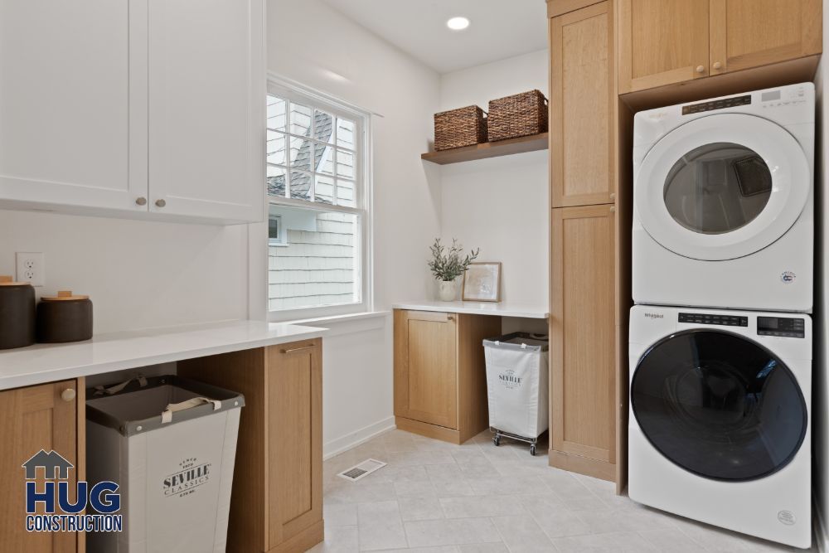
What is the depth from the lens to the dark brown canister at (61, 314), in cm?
156.1
